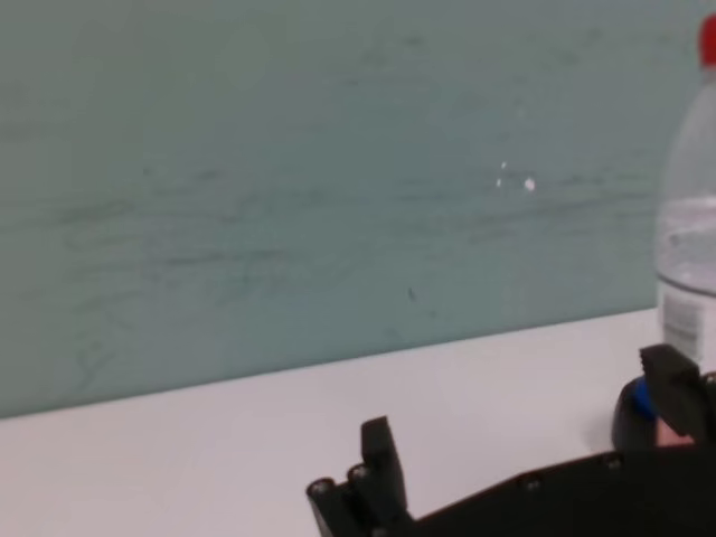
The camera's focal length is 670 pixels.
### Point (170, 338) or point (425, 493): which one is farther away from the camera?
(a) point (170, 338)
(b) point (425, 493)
(a) point (170, 338)

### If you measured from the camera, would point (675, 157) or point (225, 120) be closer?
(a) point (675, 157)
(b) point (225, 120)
(a) point (675, 157)

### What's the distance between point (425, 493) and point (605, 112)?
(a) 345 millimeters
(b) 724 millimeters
(a) 345 millimeters

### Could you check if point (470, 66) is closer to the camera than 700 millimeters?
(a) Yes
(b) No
(a) Yes

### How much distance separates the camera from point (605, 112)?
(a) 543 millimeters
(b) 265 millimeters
(a) 543 millimeters

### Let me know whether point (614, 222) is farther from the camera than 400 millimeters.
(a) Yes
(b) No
(a) Yes

